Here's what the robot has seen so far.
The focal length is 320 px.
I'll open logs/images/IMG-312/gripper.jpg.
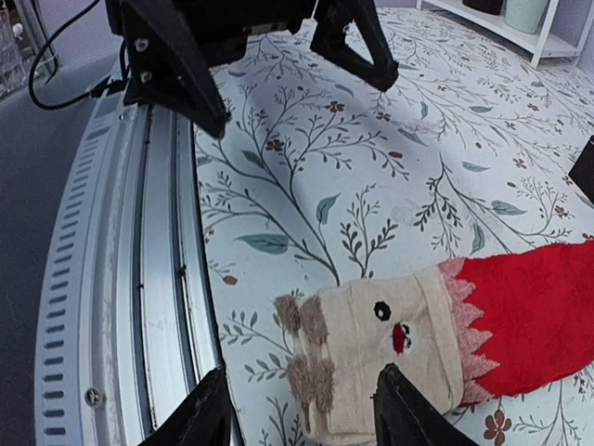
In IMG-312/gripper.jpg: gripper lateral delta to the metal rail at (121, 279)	Left by 0.114 m.
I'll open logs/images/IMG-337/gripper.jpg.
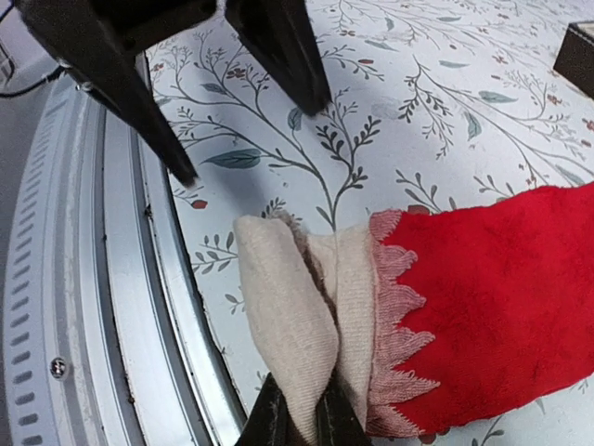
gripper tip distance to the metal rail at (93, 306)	0.105 m.
